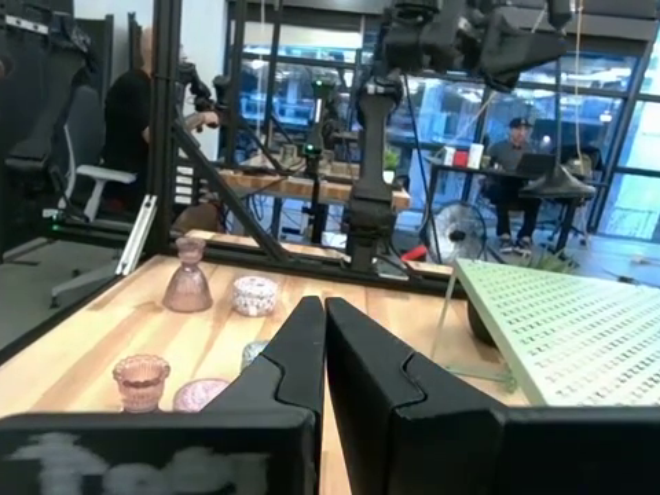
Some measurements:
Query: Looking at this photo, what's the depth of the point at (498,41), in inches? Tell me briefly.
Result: That's 18.6 in.
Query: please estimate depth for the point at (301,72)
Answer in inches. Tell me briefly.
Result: 138.4 in or so.
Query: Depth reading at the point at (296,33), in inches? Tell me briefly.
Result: It's roughly 147.4 in from the lens.
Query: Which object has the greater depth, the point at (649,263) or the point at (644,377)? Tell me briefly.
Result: The point at (649,263), it's more distant.
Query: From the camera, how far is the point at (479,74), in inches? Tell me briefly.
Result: It's roughly 19.2 in from the lens.
